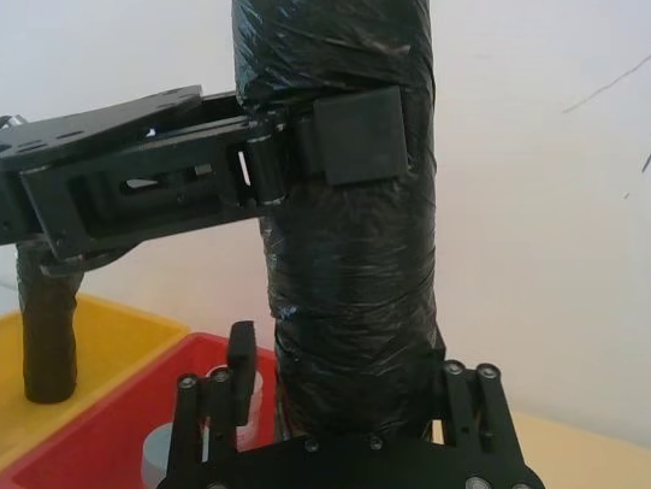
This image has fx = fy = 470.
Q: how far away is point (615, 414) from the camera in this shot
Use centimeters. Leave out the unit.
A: 44.4
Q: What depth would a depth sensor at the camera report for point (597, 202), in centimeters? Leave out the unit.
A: 40.3
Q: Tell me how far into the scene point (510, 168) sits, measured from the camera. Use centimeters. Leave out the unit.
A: 41.8
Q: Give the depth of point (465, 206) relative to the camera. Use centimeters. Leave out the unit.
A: 44.1
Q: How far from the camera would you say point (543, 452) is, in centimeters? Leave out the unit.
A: 41.3
